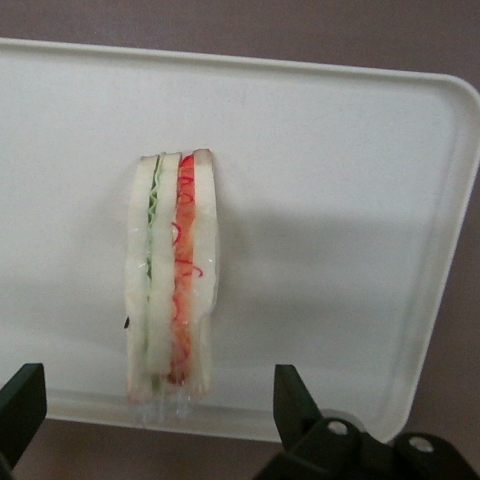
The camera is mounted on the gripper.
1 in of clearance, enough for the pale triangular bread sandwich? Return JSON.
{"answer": false}

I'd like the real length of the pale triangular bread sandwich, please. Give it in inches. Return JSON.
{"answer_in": 5.6}

